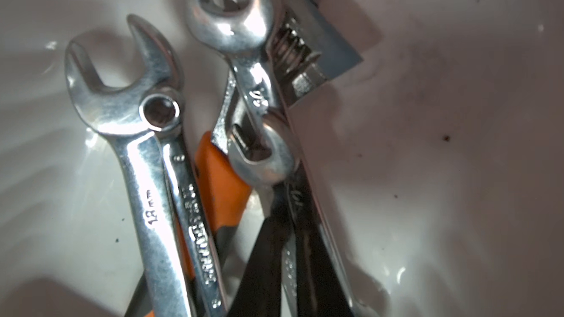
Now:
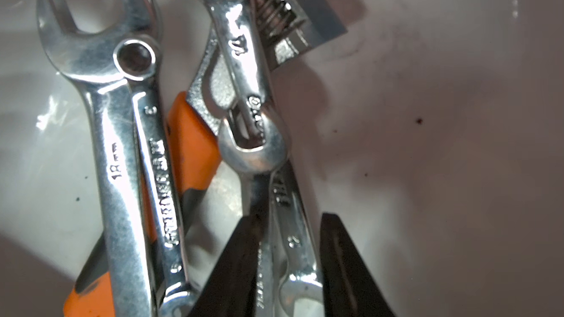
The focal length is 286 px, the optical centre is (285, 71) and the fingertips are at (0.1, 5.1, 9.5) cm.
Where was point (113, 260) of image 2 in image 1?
[156, 301]
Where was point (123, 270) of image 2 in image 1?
[167, 310]
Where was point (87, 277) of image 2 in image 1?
[133, 315]
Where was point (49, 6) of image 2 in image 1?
[77, 68]
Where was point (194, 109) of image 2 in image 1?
[219, 149]
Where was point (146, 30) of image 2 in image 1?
[168, 82]
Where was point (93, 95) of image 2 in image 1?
[124, 148]
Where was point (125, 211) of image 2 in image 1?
[164, 254]
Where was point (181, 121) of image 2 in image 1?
[208, 162]
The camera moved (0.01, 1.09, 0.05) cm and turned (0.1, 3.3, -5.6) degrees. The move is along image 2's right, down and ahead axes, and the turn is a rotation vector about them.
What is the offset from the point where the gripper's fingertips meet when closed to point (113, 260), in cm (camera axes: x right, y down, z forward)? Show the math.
Match in image 1: (156, 301)
Lens distortion: small
With the camera's turn undone = (156, 301) rotated by (-0.1, -3.3, 5.6) degrees = (113, 294)
Disparity in y = 294 − 260 = 34 px
Pixels from centre = 294 − 71 = 223 px
Depth = (focal length × move down − pixels from centre × move ahead) / disparity = (286 × 1.09 − 223 × 0.05) / 34 = (311.74 − 11.15) / 34 = 300.59 / 34 = 8.8 cm
Right of the camera ≈ -5.3 cm
Down from the camera ≈ 5.5 cm
From the fingertips = (right, down, depth) − fingertips = (-5.3, 5.5, 8.8) − (0.1, 5.1, 9.5) = (-5.4, 0.4, -0.7) cm
Would closing now pinch that exact spot? no
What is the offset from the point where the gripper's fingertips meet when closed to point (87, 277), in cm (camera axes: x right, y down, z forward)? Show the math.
Match in image 1: (133, 315)
Lens distortion: small
With the camera's turn undone = (133, 315) rotated by (-0.1, -3.3, 5.6) degrees = (87, 307)
Disparity in y = 307 − 277 = 30 px
Pixels from centre = 307 − 71 = 236 px
Depth = (focal length × move down − pixels from centre × move ahead) / disparity = (286 × 1.09 − 236 × 0.05) / 30 = (311.74 − 11.8) / 30 = 299.94 / 30 = 10.0 cm
Right of the camera ≈ -6.9 cm
Down from the camera ≈ 6.7 cm
From the fingertips = (right, down, depth) − fingertips = (-6.9, 6.7, 10.0) − (0.1, 5.1, 9.5) = (-7.0, 1.6, 0.5) cm
Would closing now pinch that exact spot? no
